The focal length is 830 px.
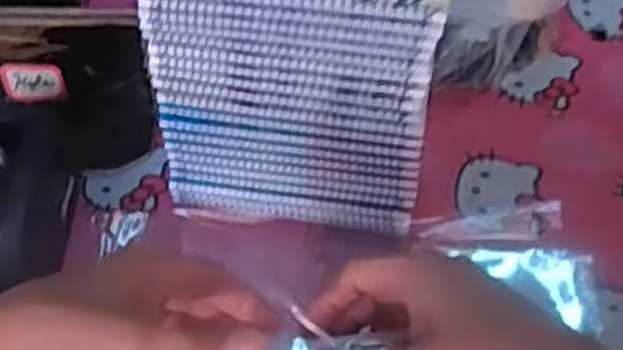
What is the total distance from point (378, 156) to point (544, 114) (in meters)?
0.234

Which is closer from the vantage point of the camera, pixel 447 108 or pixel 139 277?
pixel 139 277

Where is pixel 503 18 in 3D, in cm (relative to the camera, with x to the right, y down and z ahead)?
(17.4, -14.3, 76.1)

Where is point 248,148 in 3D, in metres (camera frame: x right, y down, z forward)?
(-0.049, -0.021, 0.648)

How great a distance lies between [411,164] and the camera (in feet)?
2.045

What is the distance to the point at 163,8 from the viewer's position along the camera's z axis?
54.4cm

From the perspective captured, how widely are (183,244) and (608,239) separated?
34.6 centimetres

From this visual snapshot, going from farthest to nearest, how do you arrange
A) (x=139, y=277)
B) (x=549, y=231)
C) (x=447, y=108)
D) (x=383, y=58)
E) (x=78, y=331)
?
(x=447, y=108), (x=549, y=231), (x=383, y=58), (x=139, y=277), (x=78, y=331)

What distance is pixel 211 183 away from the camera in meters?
0.682

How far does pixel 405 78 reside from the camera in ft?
1.829

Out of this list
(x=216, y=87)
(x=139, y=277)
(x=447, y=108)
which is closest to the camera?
(x=139, y=277)

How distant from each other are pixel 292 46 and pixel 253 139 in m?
0.105

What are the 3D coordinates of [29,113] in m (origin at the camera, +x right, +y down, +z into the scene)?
(-0.265, -0.058, 0.767)

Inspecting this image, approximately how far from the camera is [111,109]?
736 mm

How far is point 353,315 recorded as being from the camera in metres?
0.424

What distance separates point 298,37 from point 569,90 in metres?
0.353

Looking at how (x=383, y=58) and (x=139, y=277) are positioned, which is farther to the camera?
(x=383, y=58)

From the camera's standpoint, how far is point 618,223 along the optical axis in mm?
705

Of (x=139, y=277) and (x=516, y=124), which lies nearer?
(x=139, y=277)

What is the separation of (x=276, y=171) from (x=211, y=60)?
0.383 feet

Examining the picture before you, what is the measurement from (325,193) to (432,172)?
0.375 feet

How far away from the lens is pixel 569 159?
2.445ft

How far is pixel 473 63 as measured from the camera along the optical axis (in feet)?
2.548
